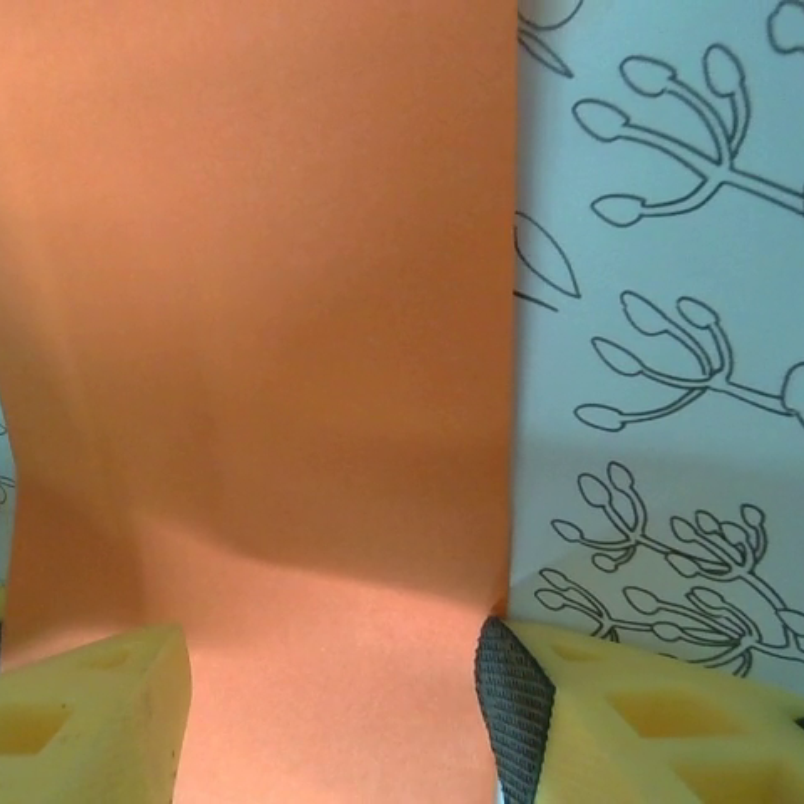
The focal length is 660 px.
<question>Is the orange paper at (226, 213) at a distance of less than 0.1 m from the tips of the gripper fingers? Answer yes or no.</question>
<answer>yes</answer>
